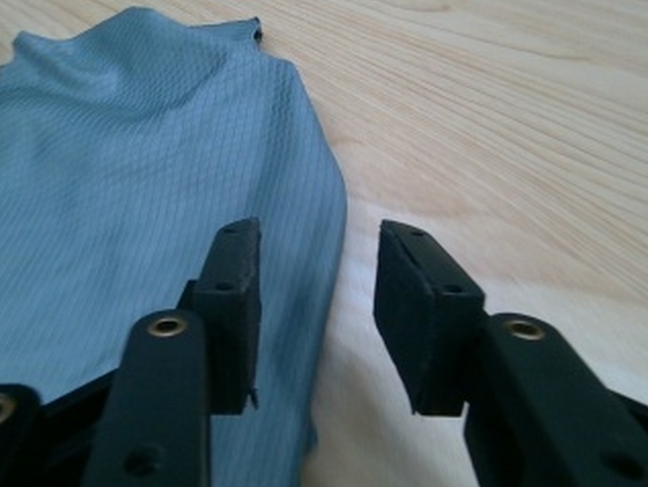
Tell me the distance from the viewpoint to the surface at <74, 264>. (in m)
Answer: 0.144 m
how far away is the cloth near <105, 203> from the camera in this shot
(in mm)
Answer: 158 mm
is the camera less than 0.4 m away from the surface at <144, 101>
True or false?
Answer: True
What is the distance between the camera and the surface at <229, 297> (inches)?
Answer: 2.8 in
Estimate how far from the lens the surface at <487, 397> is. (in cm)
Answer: 6.8 cm
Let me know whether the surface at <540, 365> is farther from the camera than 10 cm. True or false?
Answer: False
